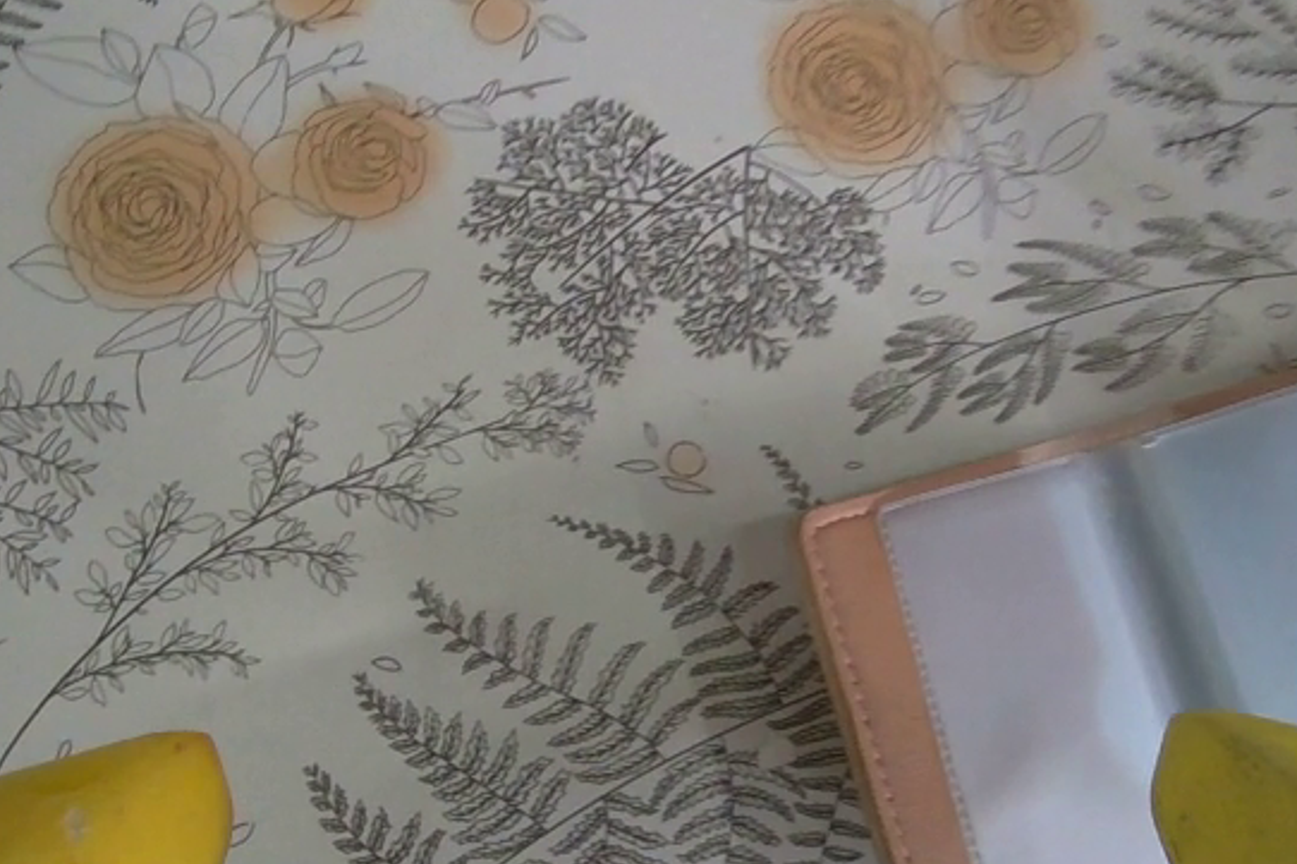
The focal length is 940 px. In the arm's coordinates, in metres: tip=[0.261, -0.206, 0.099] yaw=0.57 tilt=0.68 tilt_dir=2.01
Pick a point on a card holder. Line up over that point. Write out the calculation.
Card holder: pixel (1027, 606)
Spot straight below the gripper: (638, 708)
Offset right in the image ≈ 0.072 m
Offset up in the image ≈ 0.018 m
Image right, in the arm's axes = (cos(yaw), sin(yaw)) = (cos(0.57), sin(0.57)) = (0.842, 0.540)
Image up, in the arm's axes = (-sin(yaw), cos(yaw)) = (-0.540, 0.842)
Move = offset right × image right + offset up × image up = 0.072 × (0.842, 0.540) + 0.018 × (-0.540, 0.842) = (0.051, 0.054) m
Goal = tip + move = (0.261, -0.206) + (0.051, 0.054) = (0.312, -0.152) m
Length of the move = √(0.051² + 0.054²) = 0.074 m
Lined up to begin with (within 0.02 m)? 0.074 ≥ 0.02, so no
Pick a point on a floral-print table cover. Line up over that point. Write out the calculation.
Floral-print table cover: pixel (419, 245)
Spot straight below the gripper: (638, 708)
Offset right in the image ≈ -0.044 m
Offset up in the image ≈ 0.090 m
Image right, in the arm's axes = (cos(yaw), sin(yaw)) = (cos(0.57), sin(0.57)) = (0.842, 0.540)
Image up, in the arm's axes = (-sin(yaw), cos(yaw)) = (-0.540, 0.842)
Move = offset right × image right + offset up × image up = -0.044 × (0.842, 0.540) + 0.090 × (-0.540, 0.842) = (-0.086, 0.052) m
Goal = tip + move = (0.261, -0.206) + (-0.086, 0.052) = (0.175, -0.154) m
Length of the move = √((-0.086)² + 0.052²) = 0.100 m
Lined up to begin with (within 0.02 m)? 0.100 ≥ 0.02, so no
